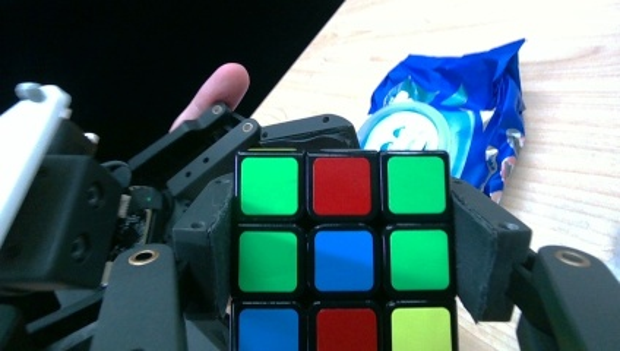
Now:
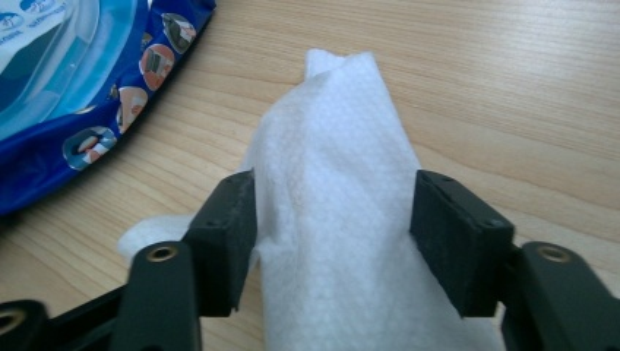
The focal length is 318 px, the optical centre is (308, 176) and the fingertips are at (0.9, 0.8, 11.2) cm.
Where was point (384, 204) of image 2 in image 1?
out of view
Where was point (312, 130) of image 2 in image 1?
out of view
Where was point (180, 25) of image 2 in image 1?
[518, 137]
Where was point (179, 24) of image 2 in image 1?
[517, 136]
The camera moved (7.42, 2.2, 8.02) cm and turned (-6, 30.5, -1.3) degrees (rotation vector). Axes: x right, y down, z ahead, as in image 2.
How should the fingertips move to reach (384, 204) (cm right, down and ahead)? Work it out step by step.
Same point in image 1: out of view, so can't triangulate
Depth ~ 9.7 cm
Right of the camera = (x - centre x) * depth / focal length = (384 - 308) * 9.7 / 318 = 2.3 cm
Down from the camera = (y - centre y) * depth / focal length = (204 - 176) * 9.7 / 318 = 0.9 cm
From the fingertips = (right, down, depth) - fingertips = (2.3, 0.9, 9.7) - (0.9, 0.8, 11.2) = (1.4, 0.1, -1.5) cm
Would the fingertips close on that exact spot? yes
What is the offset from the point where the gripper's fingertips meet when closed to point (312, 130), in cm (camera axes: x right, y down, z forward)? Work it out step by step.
Same point in image 1: out of view, so can't triangulate
Depth ~ 11.0 cm
Right of the camera = (x - centre x) * depth / focal length = (312 - 308) * 11.0 / 318 = 0.1 cm
Down from the camera = (y - centre y) * depth / focal length = (130 - 176) * 11.0 / 318 = -1.6 cm
From the fingertips = (right, down, depth) - fingertips = (0.1, -1.6, 11.0) - (0.9, 0.8, 11.2) = (-0.8, -2.4, -0.2) cm
Would the fingertips close on that exact spot? no
